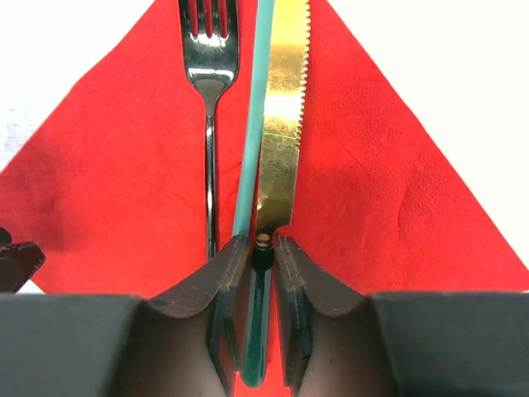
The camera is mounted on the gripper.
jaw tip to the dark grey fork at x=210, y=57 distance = 8.1 cm.
